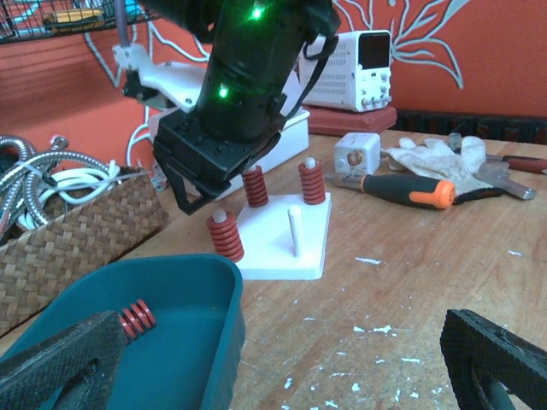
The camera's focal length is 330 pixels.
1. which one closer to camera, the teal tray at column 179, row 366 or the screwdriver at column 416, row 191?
the teal tray
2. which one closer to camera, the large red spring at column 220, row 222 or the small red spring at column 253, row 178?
the large red spring
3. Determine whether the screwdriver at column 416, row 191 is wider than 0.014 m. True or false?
true
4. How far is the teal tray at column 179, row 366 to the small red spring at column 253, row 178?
~24.5 cm
